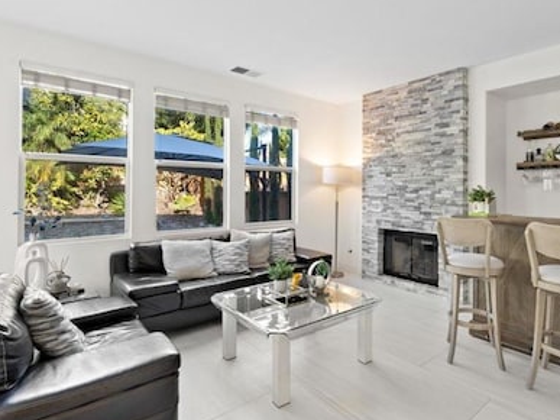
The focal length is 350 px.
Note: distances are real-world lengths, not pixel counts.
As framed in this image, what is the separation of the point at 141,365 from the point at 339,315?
1.22m

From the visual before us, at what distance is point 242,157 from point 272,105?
88 cm

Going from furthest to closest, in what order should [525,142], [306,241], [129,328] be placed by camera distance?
[306,241] → [525,142] → [129,328]

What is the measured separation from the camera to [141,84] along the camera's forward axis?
13.0ft

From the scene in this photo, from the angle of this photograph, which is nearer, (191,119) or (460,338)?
(460,338)

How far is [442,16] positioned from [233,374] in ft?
10.5

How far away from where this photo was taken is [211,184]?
454 centimetres

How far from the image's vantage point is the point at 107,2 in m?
2.83

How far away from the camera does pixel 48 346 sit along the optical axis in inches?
79.6

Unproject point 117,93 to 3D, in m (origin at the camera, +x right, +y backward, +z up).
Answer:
(-1.60, -3.87, 1.22)

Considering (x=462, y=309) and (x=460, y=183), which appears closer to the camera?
(x=462, y=309)

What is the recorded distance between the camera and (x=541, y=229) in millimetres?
2014

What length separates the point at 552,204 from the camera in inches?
132

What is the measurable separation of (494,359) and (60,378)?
2.73m

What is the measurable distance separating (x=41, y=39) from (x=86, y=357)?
2.96m

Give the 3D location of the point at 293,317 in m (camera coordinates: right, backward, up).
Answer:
(0.12, -2.44, -0.72)

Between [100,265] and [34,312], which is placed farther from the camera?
[100,265]

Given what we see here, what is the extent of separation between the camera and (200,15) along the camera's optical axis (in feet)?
9.56

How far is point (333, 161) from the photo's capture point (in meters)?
5.55

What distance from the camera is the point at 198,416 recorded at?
221 centimetres

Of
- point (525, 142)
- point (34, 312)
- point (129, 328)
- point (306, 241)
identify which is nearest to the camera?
point (34, 312)

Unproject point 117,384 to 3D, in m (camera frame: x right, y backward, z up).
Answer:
(-0.70, -1.79, -0.78)

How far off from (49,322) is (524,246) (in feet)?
10.4
